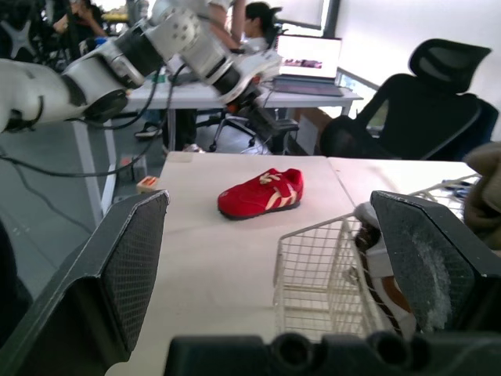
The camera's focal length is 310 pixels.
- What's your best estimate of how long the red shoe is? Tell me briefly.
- Around 157 mm, longest side.
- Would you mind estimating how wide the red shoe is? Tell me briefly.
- Close to 68 mm.
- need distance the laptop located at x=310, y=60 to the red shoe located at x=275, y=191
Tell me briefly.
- approx 1222 mm
